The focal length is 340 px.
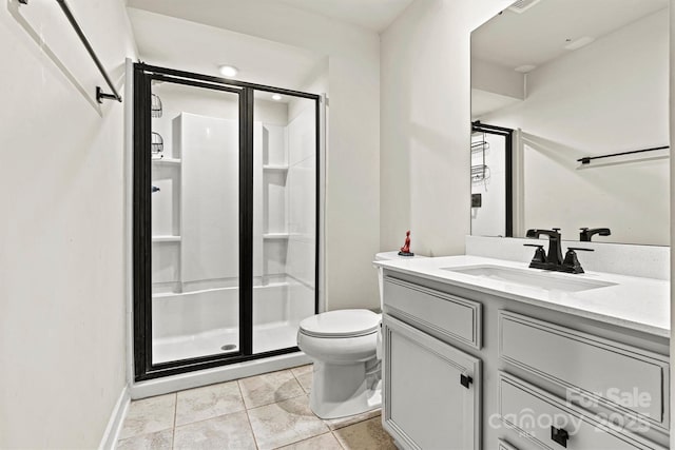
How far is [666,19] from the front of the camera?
3.55 feet

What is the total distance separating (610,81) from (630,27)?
177 millimetres

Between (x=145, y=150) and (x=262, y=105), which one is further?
(x=262, y=105)

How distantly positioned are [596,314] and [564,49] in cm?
119

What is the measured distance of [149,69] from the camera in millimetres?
1970

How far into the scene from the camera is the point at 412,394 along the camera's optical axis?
50.5 inches

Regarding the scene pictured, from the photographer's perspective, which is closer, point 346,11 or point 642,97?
point 642,97

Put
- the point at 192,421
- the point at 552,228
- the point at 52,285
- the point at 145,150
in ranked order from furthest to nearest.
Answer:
the point at 145,150, the point at 192,421, the point at 552,228, the point at 52,285

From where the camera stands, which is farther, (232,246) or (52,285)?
(232,246)

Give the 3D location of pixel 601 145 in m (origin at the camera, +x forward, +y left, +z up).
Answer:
(1.24, -0.98, 0.29)

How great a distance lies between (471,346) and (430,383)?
0.89ft

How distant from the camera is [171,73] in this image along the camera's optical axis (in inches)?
79.8

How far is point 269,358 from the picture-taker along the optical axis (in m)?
2.26

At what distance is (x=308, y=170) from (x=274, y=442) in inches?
68.7

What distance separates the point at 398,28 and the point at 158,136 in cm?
180

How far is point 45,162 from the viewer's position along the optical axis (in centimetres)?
87

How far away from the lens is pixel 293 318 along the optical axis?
104 inches

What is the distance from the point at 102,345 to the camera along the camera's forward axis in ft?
4.48

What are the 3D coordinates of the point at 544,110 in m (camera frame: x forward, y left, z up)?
(1.44, -0.89, 0.49)

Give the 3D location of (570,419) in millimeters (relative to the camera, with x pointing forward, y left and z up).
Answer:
(759, -525, -441)

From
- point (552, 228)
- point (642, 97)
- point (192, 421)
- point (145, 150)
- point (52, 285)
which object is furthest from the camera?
point (145, 150)

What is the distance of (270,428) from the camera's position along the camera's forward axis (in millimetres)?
1633

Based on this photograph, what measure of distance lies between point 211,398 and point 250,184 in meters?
1.31
